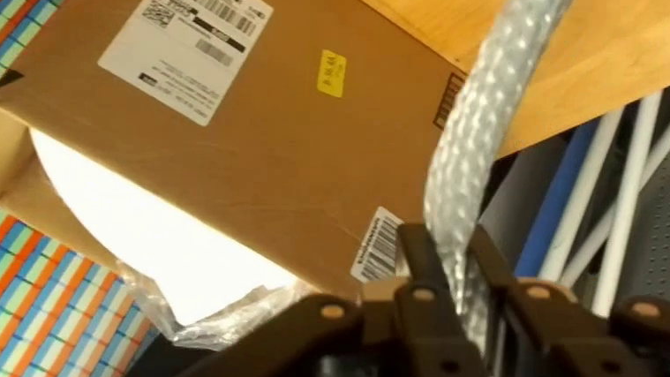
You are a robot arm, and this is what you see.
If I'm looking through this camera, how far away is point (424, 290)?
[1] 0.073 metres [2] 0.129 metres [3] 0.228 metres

[2] 0.129 metres

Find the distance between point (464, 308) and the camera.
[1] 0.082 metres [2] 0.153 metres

[2] 0.153 metres

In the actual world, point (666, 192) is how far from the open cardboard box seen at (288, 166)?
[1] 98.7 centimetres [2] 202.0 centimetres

[1] 98.7 centimetres

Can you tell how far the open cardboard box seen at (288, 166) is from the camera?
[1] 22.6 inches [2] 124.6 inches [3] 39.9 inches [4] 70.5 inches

[1] 22.6 inches

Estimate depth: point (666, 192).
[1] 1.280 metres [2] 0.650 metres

[1] 1.280 metres

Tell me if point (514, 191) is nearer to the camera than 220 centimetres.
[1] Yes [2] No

[1] Yes

